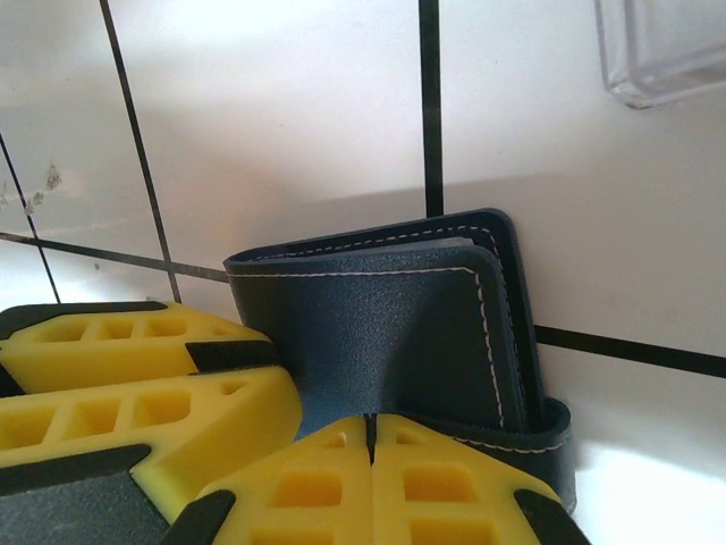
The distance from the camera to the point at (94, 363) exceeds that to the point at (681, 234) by 0.031 meters.
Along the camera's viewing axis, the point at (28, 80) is 0.162 meters out.
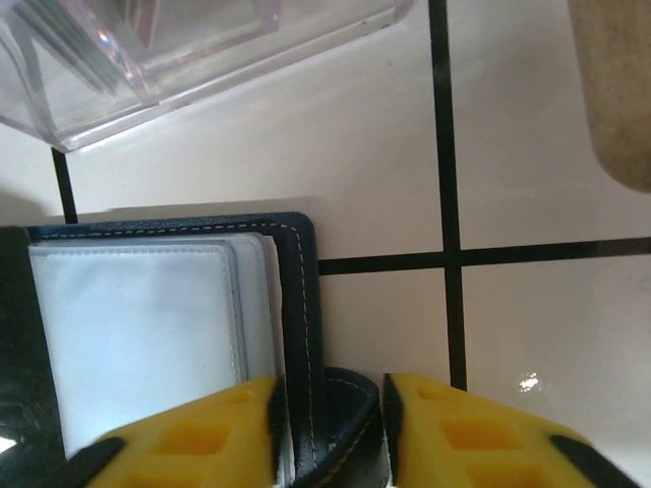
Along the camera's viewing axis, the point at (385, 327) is 0.100 meters out.
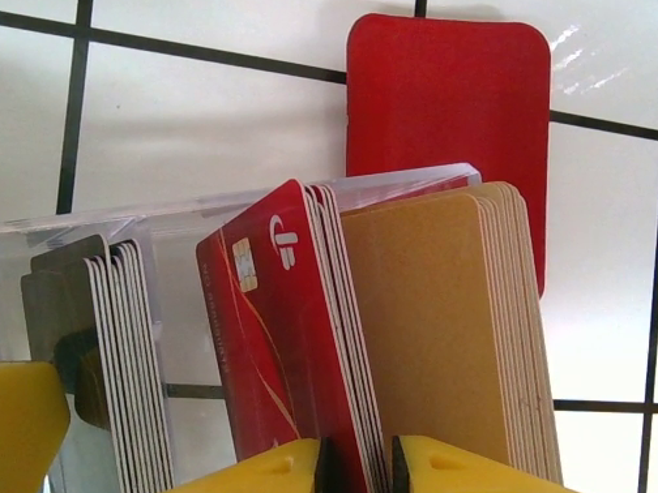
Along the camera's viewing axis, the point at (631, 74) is 0.185 meters out.
